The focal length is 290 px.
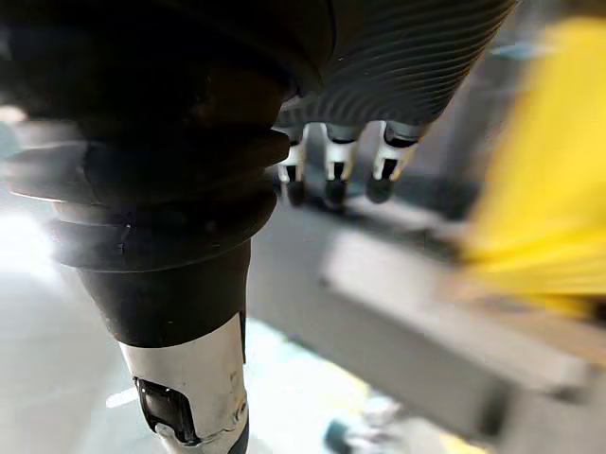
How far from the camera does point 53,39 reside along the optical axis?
0.118 feet

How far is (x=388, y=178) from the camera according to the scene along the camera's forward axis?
0.170 m

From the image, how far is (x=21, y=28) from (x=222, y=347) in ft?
0.250

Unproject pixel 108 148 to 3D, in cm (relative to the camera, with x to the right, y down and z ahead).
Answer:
(-3.0, -1.5, 4.6)

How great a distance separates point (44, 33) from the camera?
35 millimetres

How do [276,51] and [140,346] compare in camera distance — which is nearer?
[276,51]

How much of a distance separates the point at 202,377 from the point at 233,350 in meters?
0.011

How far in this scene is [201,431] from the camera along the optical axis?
8.4 centimetres

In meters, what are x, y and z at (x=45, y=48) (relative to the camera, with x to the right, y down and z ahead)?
(-0.033, -0.025, 0.037)

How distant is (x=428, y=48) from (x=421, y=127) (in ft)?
0.143

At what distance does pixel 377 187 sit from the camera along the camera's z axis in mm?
180

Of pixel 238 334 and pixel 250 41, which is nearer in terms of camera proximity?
pixel 250 41

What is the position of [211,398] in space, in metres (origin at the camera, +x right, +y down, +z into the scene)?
(-0.025, 0.047, 0.085)

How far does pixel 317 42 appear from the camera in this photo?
53 mm

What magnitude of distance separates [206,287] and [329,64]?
5.9 centimetres

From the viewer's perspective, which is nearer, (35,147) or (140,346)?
(35,147)

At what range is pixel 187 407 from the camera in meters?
0.081

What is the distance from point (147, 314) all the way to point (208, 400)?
0.035 m

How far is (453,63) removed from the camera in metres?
0.067

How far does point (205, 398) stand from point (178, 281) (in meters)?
0.041

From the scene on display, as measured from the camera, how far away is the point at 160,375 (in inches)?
3.05
